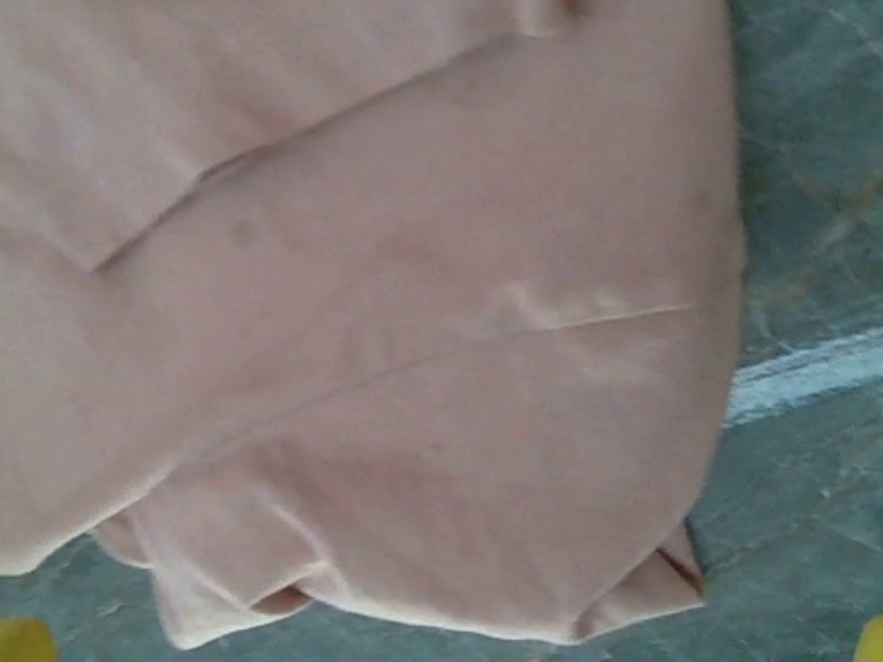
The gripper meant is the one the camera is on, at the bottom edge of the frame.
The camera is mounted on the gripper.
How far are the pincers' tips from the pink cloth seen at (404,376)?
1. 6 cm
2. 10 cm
2
